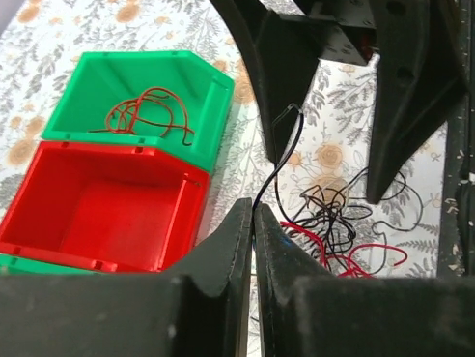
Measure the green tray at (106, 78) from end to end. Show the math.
Real size ≈ 18.4 cm
Edge pixels: (68, 85), (226, 117)
Size in the image = √((226 − 68)² + (117 − 85)²) = 161 px
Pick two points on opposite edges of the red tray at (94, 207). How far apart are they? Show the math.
Real size ≈ 18.4 cm
Edge pixels: (17, 191), (199, 222)
Size in the image = √((199 − 17)² + (222 − 191)²) = 185 px
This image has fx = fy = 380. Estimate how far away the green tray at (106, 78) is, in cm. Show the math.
Distance from the camera = focal length × real size ÷ size in the image = 380 × 18.4 ÷ 161 = 43.4 cm
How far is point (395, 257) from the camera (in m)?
0.35
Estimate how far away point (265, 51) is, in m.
0.22
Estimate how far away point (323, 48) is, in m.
0.24
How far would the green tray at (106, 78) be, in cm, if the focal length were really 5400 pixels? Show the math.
Distance from the camera = focal length × real size ÷ size in the image = 5400 × 18.4 ÷ 161 = 617.1 cm
